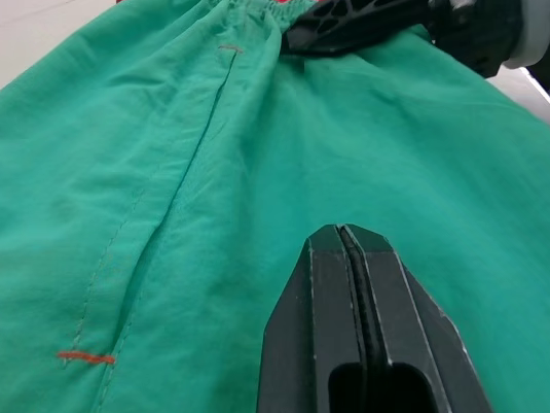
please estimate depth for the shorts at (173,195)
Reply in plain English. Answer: 11.0cm, roughly.
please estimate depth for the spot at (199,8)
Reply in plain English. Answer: 19.9cm, roughly.
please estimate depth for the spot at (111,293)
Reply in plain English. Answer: 8.6cm, roughly.
